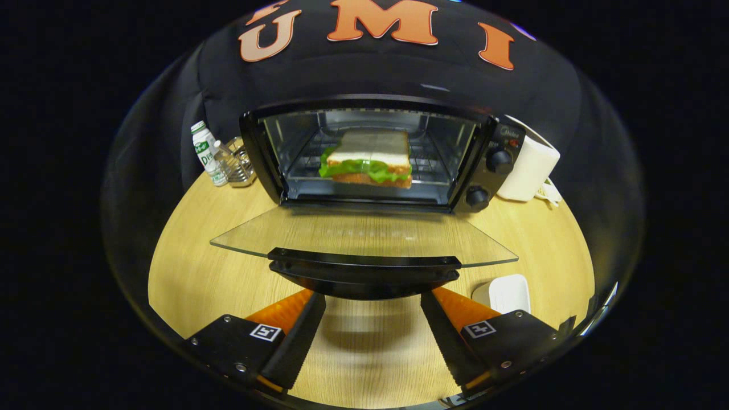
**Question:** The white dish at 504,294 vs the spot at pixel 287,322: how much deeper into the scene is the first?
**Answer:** about 6.3 centimetres

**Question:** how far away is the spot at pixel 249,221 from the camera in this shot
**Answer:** about 26.2 centimetres

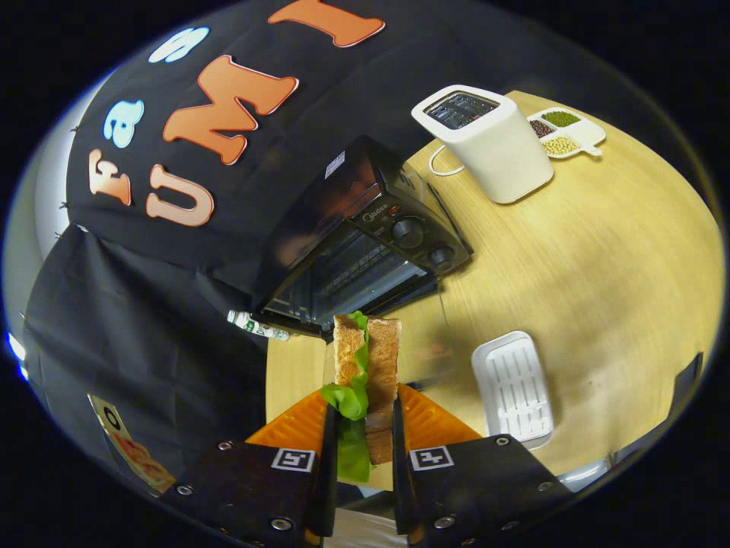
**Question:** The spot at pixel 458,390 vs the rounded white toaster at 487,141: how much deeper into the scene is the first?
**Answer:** about 4.6 centimetres

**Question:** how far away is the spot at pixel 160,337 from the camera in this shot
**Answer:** about 73.8 centimetres

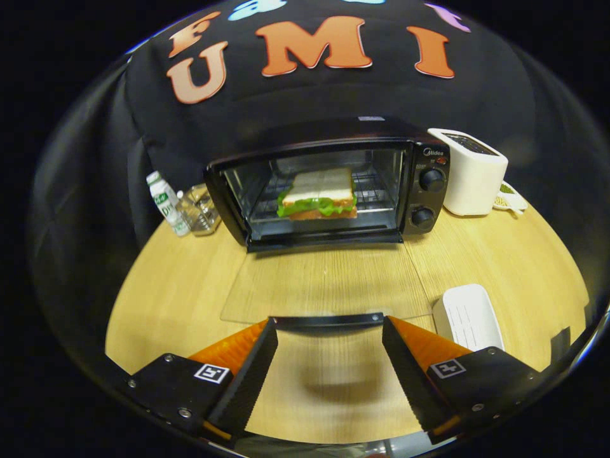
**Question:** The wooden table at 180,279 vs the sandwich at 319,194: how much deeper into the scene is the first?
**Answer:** about 6.1 centimetres

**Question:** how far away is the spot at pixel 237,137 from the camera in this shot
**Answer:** about 65.8 centimetres

